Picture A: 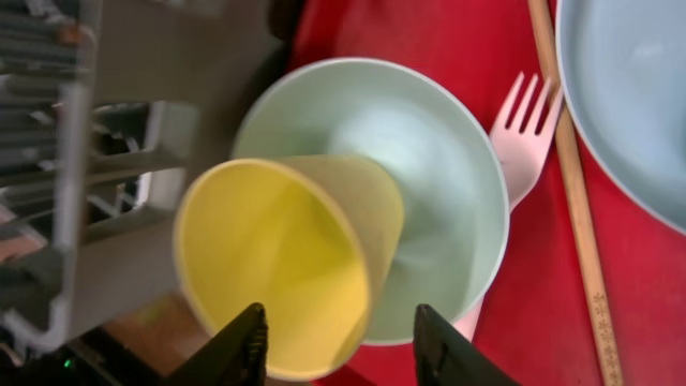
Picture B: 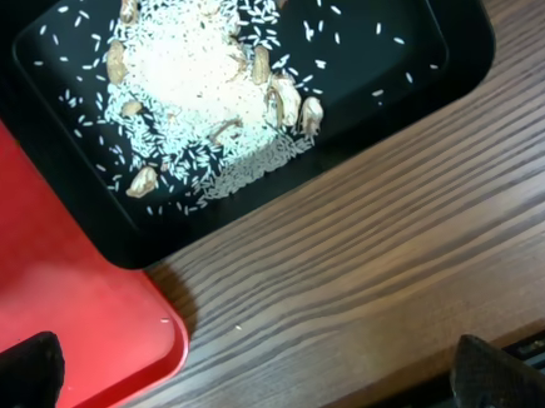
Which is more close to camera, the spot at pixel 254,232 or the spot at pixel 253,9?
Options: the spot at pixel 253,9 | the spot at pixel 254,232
the spot at pixel 253,9

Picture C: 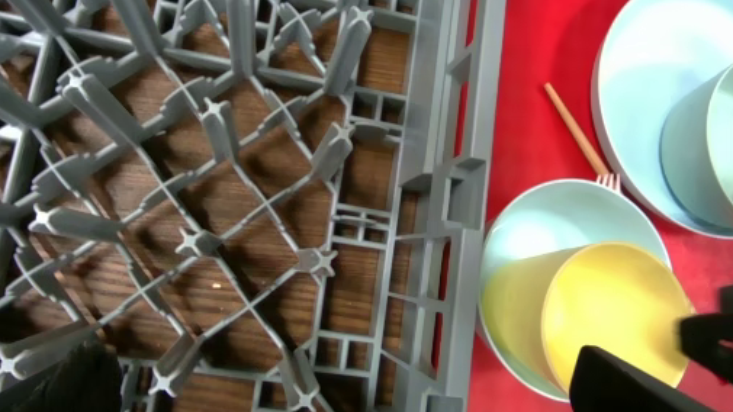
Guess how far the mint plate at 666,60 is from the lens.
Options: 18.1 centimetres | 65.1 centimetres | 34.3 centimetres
34.3 centimetres

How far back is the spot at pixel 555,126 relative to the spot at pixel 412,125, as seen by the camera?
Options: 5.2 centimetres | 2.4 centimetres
5.2 centimetres

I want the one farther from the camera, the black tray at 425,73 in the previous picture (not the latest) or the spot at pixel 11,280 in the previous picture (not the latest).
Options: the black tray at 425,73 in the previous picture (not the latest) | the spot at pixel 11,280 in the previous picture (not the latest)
the spot at pixel 11,280 in the previous picture (not the latest)

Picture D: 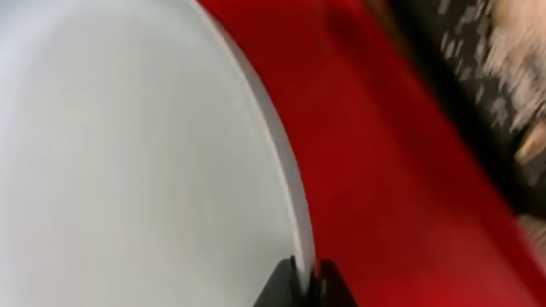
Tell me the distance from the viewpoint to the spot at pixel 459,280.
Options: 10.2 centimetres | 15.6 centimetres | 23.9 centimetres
23.9 centimetres

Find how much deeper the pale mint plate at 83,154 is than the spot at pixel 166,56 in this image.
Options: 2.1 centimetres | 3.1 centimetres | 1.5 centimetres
3.1 centimetres

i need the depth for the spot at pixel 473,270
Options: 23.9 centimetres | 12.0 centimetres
23.9 centimetres

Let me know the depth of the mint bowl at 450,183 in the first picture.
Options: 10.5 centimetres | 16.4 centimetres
16.4 centimetres

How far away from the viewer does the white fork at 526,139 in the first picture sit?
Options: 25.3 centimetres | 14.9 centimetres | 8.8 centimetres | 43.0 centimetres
14.9 centimetres

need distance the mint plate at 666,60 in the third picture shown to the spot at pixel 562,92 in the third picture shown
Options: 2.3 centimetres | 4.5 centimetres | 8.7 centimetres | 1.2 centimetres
8.7 centimetres

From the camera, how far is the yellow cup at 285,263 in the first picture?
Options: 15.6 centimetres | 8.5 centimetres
15.6 centimetres

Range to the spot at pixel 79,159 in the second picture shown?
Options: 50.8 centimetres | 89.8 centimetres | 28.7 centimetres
28.7 centimetres

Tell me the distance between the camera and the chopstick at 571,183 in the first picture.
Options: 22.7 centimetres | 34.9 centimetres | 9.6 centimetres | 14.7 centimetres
14.7 centimetres

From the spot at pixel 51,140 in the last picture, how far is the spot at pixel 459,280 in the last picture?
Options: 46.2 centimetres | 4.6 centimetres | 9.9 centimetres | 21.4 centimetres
21.4 centimetres

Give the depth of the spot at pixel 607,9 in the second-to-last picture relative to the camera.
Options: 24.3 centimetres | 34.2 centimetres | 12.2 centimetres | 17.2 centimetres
34.2 centimetres

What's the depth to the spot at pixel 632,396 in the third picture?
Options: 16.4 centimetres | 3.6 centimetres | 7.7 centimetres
7.7 centimetres

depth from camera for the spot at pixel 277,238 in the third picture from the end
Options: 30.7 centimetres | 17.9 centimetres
30.7 centimetres

